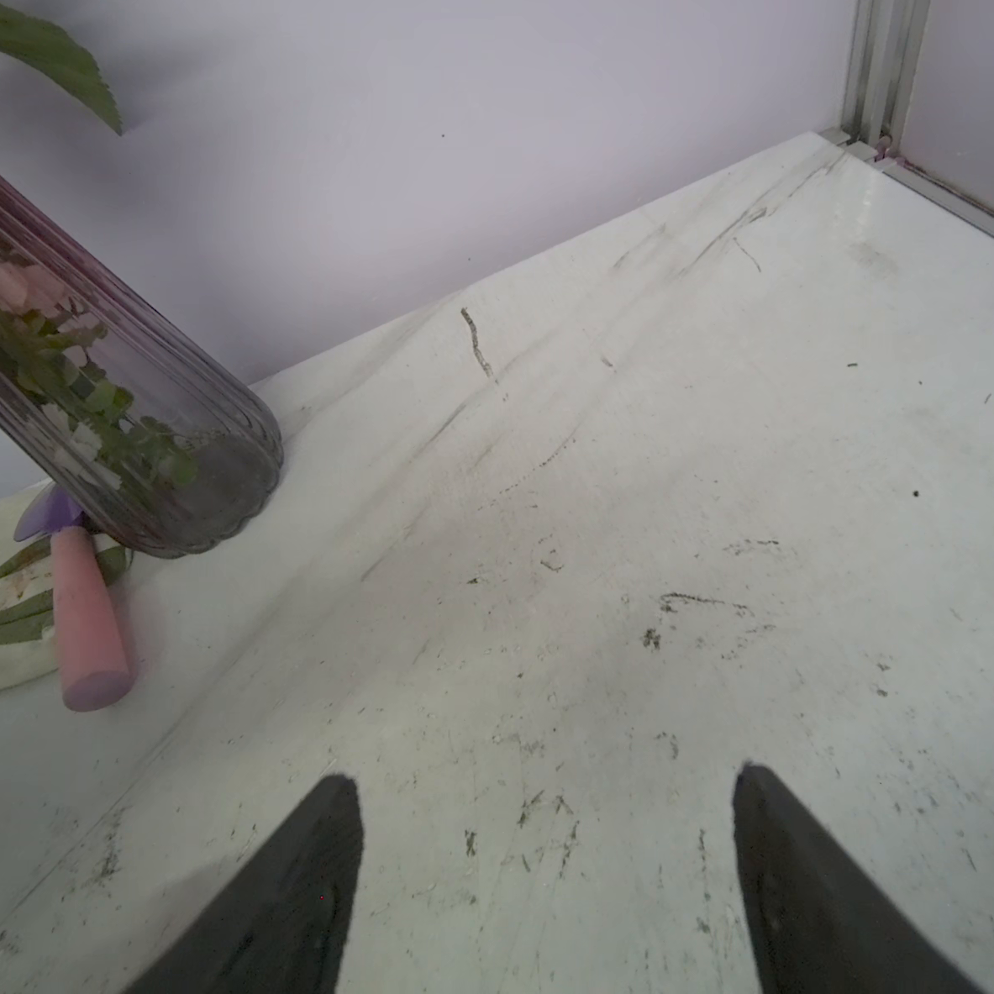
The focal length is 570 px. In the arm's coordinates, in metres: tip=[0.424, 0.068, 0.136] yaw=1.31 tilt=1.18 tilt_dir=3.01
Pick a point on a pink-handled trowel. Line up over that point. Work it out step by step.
Pink-handled trowel: pixel (92, 660)
Where the gripper would land: (640, 882)
Gap right in the picture ≈ -0.240 m
Gap up in the picture ≈ 0.085 m
Picture right, in the arm's axes = (cos(yaw), sin(yaw)) = (cos(1.31), sin(1.31)) = (0.258, 0.966)
Picture up, in the arm's axes = (-sin(yaw), cos(yaw)) = (-0.966, 0.258)
Move = gap right * picture right + gap up * picture up = -0.240 * (0.258, 0.966) + 0.085 * (-0.966, 0.258) = (-0.144, -0.210) m
New position = tip + move = (0.424, 0.068) + (-0.144, -0.210) = (0.280, -0.142) m
Length of the move = sqrt((-0.144)^2 + (-0.210)^2) = 0.255 m
Already lined up (within 0.02 m)? 0.255 >= 0.02, so no
